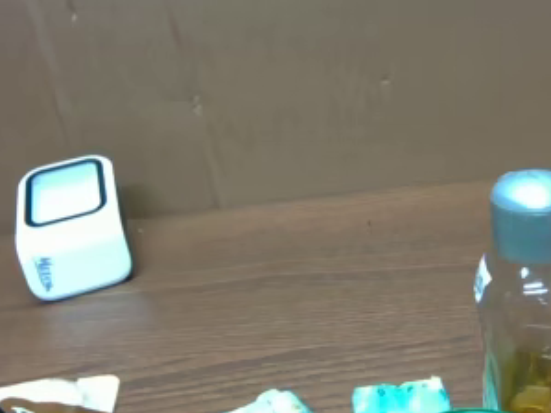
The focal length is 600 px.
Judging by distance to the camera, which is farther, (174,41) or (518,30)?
(174,41)

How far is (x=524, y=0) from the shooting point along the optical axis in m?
0.528

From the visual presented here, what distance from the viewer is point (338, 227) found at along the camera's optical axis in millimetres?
568

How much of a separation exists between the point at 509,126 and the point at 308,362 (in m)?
0.334

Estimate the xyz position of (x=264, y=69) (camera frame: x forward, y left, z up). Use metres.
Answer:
(0.593, 0.010, 0.135)

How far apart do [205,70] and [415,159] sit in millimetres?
231

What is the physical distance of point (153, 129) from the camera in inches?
25.22

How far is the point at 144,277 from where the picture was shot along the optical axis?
55.0cm

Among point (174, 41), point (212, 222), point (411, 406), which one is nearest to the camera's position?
point (411, 406)

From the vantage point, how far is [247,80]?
600 millimetres

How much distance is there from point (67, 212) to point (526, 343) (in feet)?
1.413

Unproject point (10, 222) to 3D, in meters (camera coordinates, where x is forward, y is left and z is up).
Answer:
(0.725, 0.312, -0.018)

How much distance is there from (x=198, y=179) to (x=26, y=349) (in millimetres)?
254

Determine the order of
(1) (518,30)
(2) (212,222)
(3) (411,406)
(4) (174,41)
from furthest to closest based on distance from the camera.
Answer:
(2) (212,222) → (4) (174,41) → (1) (518,30) → (3) (411,406)

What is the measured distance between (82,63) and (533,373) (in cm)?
53.9

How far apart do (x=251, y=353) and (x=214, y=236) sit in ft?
0.668

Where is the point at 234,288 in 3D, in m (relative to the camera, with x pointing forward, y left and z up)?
(0.502, 0.033, -0.068)

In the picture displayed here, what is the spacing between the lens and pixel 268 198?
2.146 ft

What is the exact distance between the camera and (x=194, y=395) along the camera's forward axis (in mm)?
388

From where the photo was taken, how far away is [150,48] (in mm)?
603

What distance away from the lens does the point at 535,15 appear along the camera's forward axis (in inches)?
20.94

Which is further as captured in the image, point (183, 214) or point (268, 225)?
point (183, 214)

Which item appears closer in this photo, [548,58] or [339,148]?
[548,58]
